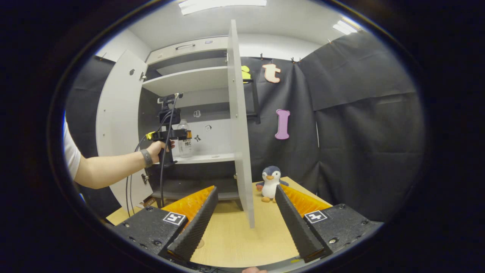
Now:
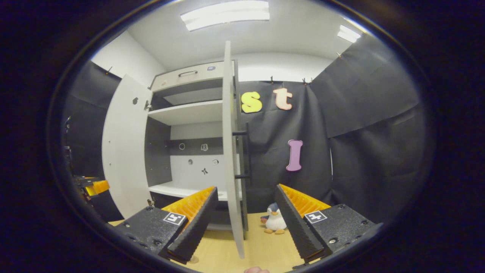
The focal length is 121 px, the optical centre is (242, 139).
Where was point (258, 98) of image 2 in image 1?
[248, 71]
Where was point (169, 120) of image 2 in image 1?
[161, 90]
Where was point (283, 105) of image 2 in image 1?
[271, 78]
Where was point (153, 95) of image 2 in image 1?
[148, 67]
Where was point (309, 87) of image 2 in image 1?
[297, 65]
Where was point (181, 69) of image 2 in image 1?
[177, 44]
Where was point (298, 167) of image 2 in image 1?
[286, 135]
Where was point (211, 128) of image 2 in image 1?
[203, 96]
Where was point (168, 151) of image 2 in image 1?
[159, 119]
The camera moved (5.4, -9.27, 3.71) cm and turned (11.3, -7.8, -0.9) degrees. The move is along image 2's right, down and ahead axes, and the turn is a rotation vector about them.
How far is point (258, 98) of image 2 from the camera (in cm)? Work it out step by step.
Match in image 1: (248, 71)
Lens distortion: too large to triangulate
Estimated depth ~ 108.0 cm
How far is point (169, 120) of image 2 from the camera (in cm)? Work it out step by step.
Match in image 1: (161, 90)
Lens distortion: too large to triangulate
Estimated depth ~ 63.3 cm
